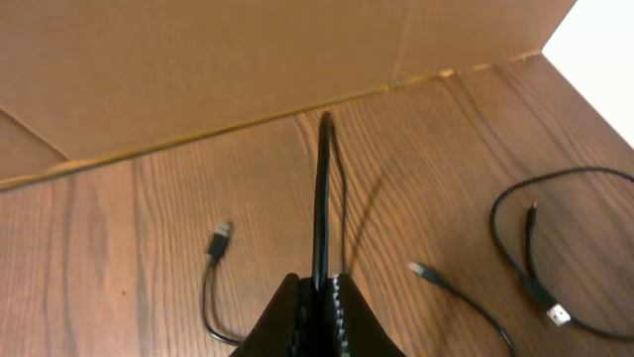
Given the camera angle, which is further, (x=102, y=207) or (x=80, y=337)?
(x=102, y=207)

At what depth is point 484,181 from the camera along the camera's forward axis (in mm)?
345

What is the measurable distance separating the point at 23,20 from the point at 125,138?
144mm

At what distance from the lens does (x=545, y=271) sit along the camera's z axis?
0.299 metres

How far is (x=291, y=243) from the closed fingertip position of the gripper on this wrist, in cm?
22.2

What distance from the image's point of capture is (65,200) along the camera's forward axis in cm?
33.8

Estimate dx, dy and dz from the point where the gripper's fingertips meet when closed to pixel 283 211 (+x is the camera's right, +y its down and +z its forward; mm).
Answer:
(-36, 0, 234)

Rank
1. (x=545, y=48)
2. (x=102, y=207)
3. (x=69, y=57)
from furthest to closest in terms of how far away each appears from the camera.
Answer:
(x=545, y=48) → (x=102, y=207) → (x=69, y=57)

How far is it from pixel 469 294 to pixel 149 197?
0.331 m

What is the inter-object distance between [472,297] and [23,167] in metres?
0.469

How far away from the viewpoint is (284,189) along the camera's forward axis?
1.121ft

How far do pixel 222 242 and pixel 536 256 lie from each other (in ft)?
0.993

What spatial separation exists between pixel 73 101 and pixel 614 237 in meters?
0.526

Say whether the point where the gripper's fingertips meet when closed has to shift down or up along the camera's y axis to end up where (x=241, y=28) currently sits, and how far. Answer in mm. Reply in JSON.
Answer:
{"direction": "up", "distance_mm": 162}

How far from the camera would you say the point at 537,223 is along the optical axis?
1.054 ft

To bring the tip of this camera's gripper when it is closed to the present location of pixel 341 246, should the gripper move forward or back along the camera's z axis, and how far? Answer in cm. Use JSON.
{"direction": "forward", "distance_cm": 21.7}

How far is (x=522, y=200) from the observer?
13.15 inches

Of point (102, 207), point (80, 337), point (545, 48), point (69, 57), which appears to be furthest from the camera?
point (545, 48)

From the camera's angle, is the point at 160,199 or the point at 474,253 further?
the point at 160,199

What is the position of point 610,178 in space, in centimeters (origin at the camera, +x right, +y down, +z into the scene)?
(31.6, -0.1, 34.6)

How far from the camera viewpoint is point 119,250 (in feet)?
1.024

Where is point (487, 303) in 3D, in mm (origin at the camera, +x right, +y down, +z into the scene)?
(150, 111, 286)

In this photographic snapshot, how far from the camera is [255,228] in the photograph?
322mm

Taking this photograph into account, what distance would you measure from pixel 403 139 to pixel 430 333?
204 millimetres

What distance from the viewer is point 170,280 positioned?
0.298 meters

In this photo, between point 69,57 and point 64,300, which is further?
point 64,300

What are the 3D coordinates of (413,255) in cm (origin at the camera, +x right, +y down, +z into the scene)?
(9.0, 7.3, 30.7)
